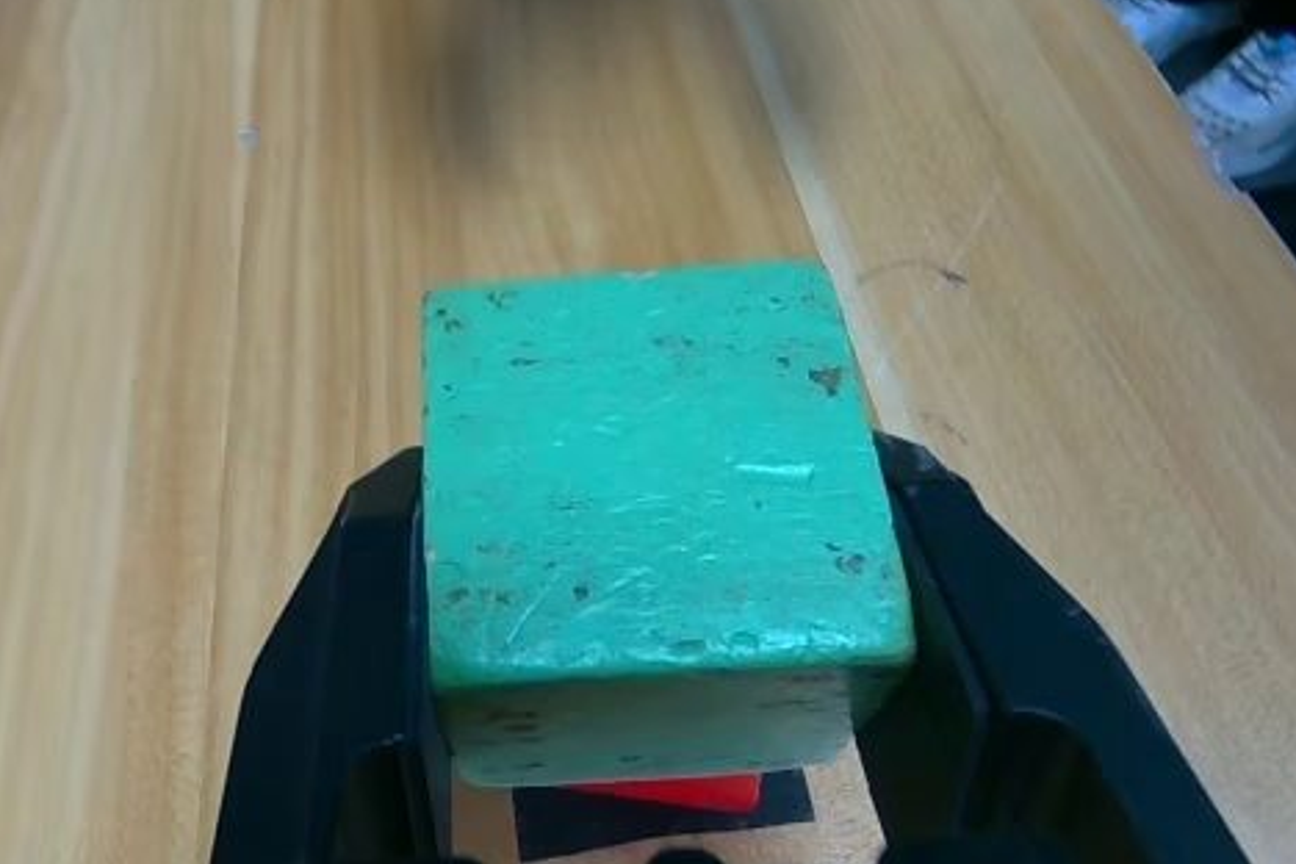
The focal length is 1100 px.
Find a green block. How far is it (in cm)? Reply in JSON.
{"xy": [668, 582], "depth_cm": 9.6}
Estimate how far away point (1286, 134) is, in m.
1.141
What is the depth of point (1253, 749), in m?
0.174
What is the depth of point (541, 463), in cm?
10.4
